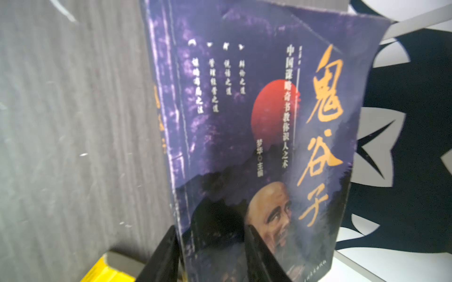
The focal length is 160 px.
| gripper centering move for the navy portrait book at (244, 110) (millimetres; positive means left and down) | (-16, -65) |
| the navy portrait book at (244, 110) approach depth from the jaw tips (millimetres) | 18 |
